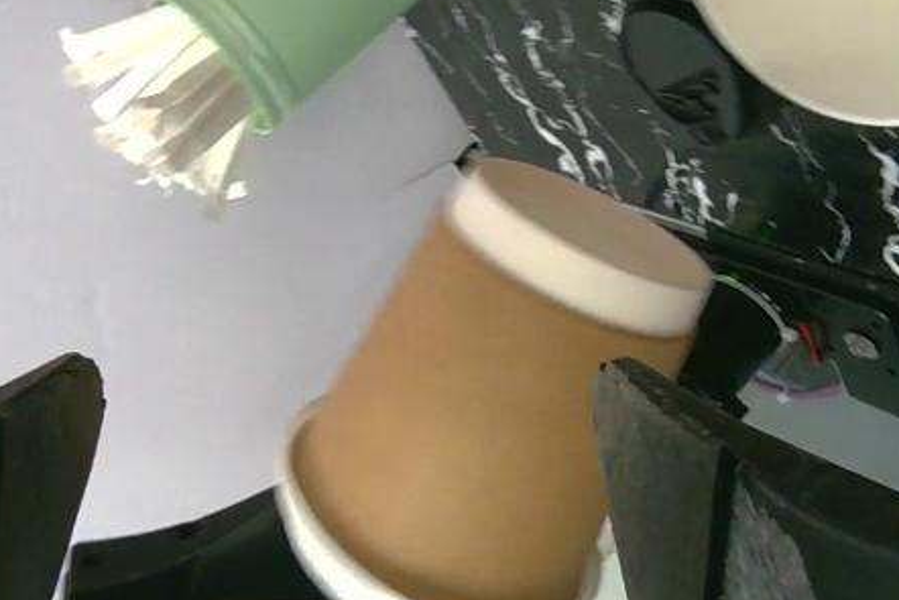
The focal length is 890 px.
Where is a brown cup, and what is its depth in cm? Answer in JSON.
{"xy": [442, 454], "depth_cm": 19.3}
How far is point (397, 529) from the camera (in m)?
0.198
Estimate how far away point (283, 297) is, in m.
0.740
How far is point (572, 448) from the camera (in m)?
0.190
